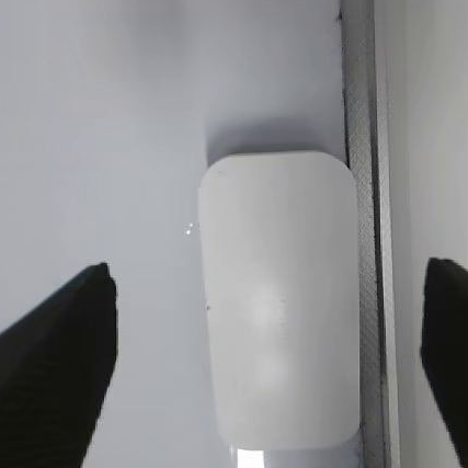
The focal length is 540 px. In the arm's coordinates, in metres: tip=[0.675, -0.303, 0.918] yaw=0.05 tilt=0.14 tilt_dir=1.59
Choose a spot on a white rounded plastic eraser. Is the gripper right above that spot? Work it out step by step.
White rounded plastic eraser: pixel (278, 216)
Spot straight below the gripper: (262, 182)
Error right in the picture ≈ 0.007 m
Error up in the picture ≈ -0.014 m
Picture right, in the arm's axes = (cos(yaw), sin(yaw)) = (cos(0.05), sin(0.05)) = (0.999, 0.050)
Picture up, in the arm's axes = (-sin(yaw), cos(yaw)) = (-0.050, 0.999)
Move = error right * picture right + error up * picture up = 0.007 * (0.999, 0.050) + (-0.014) * (-0.050, 0.999) = (0.008, -0.014) m
Target = tip + move = (0.675, -0.303) + (0.008, -0.014) = (0.683, -0.317) m
Distance to move = sqrt(0.008^2 + (-0.014)^2) = 0.016 m
Lined up (within 0.02 m)? 0.016 < 0.02, so yes
